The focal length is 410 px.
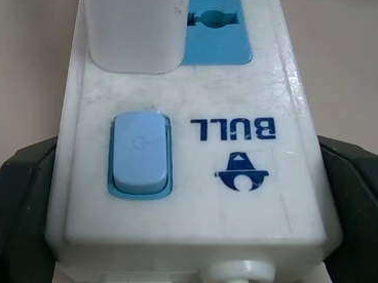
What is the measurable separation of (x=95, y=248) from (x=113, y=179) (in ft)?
0.046

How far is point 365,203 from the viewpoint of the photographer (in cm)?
7.6

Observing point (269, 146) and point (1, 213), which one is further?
point (269, 146)

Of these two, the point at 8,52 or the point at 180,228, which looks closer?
the point at 180,228

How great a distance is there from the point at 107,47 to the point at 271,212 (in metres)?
0.051

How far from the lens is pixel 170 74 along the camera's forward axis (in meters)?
0.099

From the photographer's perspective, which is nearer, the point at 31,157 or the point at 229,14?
the point at 31,157

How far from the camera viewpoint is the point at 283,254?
82 mm

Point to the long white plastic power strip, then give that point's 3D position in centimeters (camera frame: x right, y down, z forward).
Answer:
(265, 78), at (1.8, -1.5, 9.9)

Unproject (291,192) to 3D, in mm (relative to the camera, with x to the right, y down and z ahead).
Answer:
(20, 10, 83)

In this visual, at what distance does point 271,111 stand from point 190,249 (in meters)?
0.036

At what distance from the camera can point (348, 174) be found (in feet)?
0.267

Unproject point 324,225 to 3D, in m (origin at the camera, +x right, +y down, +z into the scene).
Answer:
(0.025, 0.016, 0.081)

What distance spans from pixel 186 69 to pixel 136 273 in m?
0.049

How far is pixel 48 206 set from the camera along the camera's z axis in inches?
3.15

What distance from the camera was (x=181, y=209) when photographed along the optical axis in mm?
80

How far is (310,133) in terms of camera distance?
9.1cm

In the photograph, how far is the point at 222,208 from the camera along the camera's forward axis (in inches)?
3.17
